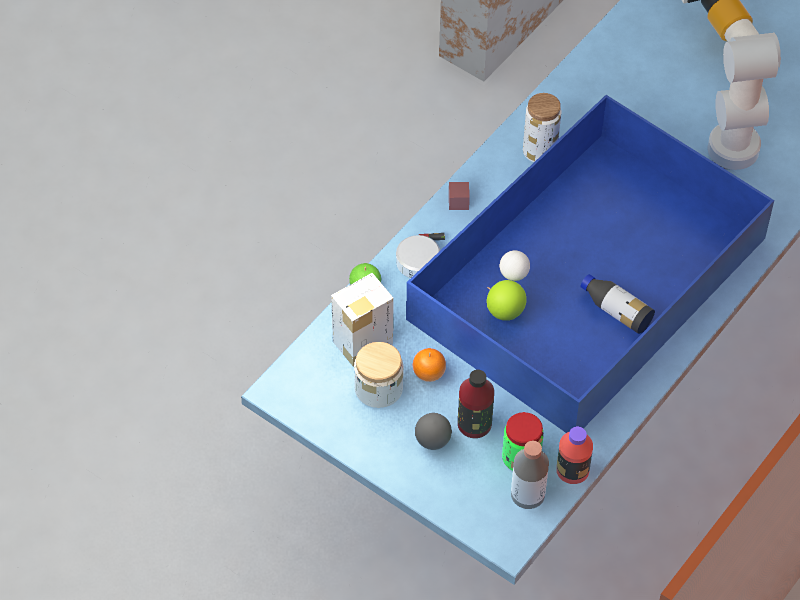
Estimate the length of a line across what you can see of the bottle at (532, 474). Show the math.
True size ≈ 5.9 cm
Edges: (513, 473), (547, 476)
Apparent size = √((547 − 513)² + (476 − 473)²) = 34 px
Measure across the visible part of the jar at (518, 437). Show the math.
True size ≈ 8.7 cm
Edges: (502, 451), (539, 420)
Apparent size = √((539 − 502)² + (451 − 420)²) = 48 px
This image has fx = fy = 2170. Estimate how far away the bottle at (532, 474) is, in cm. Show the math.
Depth = focal length × true size ÷ apparent size = 2170 × 5.9 ÷ 34 = 376.6 cm
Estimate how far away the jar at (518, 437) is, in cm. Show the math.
Depth = focal length × true size ÷ apparent size = 2170 × 8.7 ÷ 48 = 393.3 cm
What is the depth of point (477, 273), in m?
4.129
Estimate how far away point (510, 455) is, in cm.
383.8
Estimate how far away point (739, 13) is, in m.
4.376
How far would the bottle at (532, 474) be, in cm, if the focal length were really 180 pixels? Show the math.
Depth = focal length × true size ÷ apparent size = 180 × 5.9 ÷ 34 = 31.2 cm
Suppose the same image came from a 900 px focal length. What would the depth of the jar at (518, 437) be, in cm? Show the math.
Depth = focal length × true size ÷ apparent size = 900 × 8.7 ÷ 48 = 163.1 cm
